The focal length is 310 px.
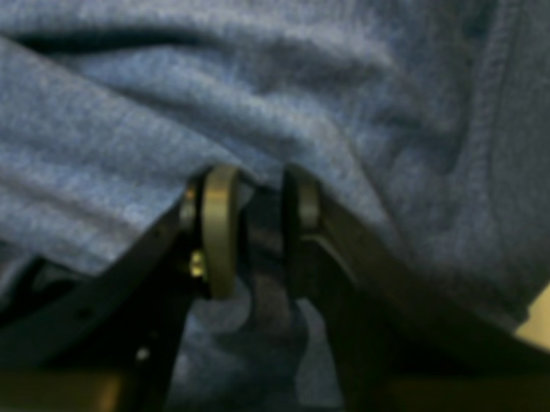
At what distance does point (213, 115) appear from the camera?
0.358 ft

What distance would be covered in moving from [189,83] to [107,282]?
0.241 feet

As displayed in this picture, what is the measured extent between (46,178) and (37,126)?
0.73 inches

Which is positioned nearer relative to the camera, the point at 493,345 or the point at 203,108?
the point at 493,345

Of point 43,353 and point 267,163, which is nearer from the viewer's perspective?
point 43,353

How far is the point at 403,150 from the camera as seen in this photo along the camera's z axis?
0.384ft

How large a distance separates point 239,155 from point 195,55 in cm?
3.8

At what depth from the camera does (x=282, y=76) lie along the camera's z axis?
0.363ft

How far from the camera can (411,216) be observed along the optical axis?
0.380ft

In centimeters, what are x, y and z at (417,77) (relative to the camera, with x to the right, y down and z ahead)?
(5.0, -4.5, 11.3)

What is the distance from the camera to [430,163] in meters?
0.12

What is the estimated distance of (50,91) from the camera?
10.5 cm

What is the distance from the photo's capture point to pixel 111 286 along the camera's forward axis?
0.06 metres

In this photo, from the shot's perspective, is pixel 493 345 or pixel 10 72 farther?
pixel 10 72

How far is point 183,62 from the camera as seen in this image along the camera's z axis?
4.27 inches

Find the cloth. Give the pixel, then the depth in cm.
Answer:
(177, 114), 11.1 cm

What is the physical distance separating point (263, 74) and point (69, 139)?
0.238ft

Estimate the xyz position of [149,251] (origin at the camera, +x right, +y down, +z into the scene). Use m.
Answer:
(-0.030, 0.011, 0.073)
